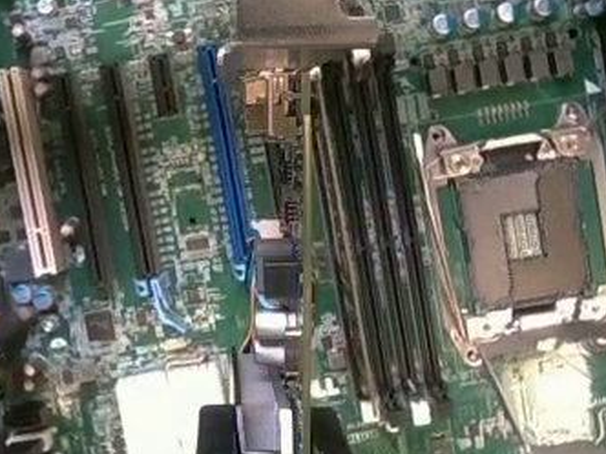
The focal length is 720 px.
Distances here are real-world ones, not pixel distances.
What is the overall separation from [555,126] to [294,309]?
0.203m

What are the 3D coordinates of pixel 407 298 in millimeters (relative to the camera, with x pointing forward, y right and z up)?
(309, 43, -30)

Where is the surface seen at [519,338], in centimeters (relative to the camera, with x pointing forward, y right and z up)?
(30.8, 8.8, -4.5)

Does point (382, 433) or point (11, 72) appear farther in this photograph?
point (382, 433)

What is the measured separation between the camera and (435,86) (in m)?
0.299

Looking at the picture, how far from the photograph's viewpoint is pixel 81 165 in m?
0.289

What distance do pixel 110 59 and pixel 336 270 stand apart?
0.130 m

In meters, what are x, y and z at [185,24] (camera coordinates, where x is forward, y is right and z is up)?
(0.294, -0.049, 0.085)

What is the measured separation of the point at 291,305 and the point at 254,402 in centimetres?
2.0

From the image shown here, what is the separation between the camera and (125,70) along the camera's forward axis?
11.52 inches

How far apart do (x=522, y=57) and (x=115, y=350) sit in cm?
20.9

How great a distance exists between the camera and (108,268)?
29.6cm

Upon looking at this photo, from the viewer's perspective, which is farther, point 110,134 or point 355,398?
point 355,398

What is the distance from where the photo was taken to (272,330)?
0.479 ft

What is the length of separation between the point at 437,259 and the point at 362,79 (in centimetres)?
8.1

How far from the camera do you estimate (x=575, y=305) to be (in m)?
0.315

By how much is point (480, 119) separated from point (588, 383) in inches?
4.75

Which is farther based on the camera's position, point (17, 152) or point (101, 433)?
point (101, 433)

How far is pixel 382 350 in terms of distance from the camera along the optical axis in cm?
30.6

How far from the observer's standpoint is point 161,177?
0.297m

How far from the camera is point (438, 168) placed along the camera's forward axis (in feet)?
1.003
